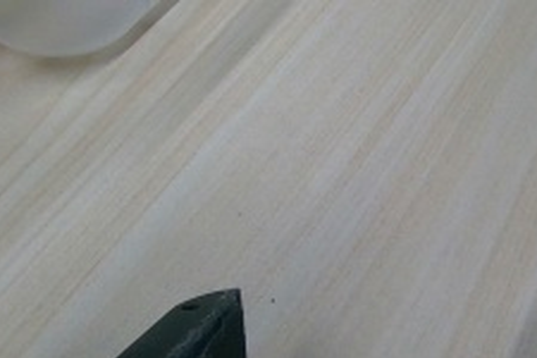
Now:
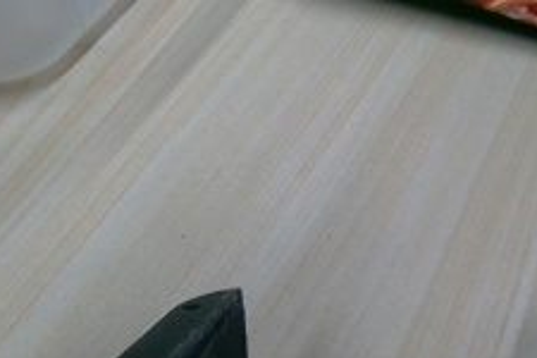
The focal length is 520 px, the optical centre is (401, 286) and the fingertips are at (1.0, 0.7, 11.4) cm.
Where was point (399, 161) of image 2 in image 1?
[452, 152]
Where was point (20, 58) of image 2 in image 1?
[83, 33]
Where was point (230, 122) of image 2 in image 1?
[287, 106]
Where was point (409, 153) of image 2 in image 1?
[461, 146]
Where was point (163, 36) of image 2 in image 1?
[222, 20]
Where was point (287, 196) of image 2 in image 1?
[342, 180]
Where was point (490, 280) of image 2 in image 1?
out of view
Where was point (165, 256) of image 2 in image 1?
[223, 232]
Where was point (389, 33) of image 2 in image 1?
[441, 30]
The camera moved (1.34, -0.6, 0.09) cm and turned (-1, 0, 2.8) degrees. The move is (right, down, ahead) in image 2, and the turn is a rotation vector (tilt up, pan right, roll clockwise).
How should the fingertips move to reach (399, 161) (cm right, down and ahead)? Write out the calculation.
Match in image 1: (452, 152)
Lens distortion: small
Without the rotation = (452, 152) rotated by (1, 0, -2.8) degrees = (445, 140)
Parallax in x = 445 - 399 = 46 px
Pixels from centre = 445 - 401 = 44 px
Depth = (focal length * move right - pixels from centre * move ahead) / parallax = (520 * 1.34 - 44 * 0.09) / 46 = (696.8 - 3.96) / 46 = 692.84 / 46 = 15.1 cm
Right of the camera = (x - centre x) * depth / focal length = (399 - 401) * 15.1 / 520 = -0.1 cm
Down from the camera = (y - centre y) * depth / focal length = (161 - 286) * 15.1 / 520 = -3.6 cm
From the fingertips = (right, down, depth) - fingertips = (-0.1, -3.6, 15.1) - (1.0, 0.7, 11.4) = (-1.1, -4.3, 3.7) cm
Between the fingers? no
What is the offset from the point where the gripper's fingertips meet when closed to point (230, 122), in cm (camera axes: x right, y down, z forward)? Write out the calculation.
Match in image 1: (287, 106)
Lens distortion: small
Without the rotation = (287, 106) rotated by (1, 0, -2.8) degrees = (277, 102)
Parallax in x = 277 - 230 = 47 px
Pixels from centre = 277 - 401 = -124 px
Depth = (focal length * move right - pixels from centre * move ahead) / parallax = (520 * 1.34 - (-124) * 0.09) / 47 = (696.8 - (-11.16)) / 47 = 707.96 / 47 = 15.1 cm
Right of the camera = (x - centre x) * depth / focal length = (230 - 401) * 15.1 / 520 = -5.0 cm
Down from the camera = (y - centre y) * depth / focal length = (122 - 286) * 15.1 / 520 = -4.8 cm
From the fingertips = (right, down, depth) - fingertips = (-5.0, -4.8, 15.1) - (1.0, 0.7, 11.4) = (-6.0, -5.5, 3.7) cm
Between the fingers? no
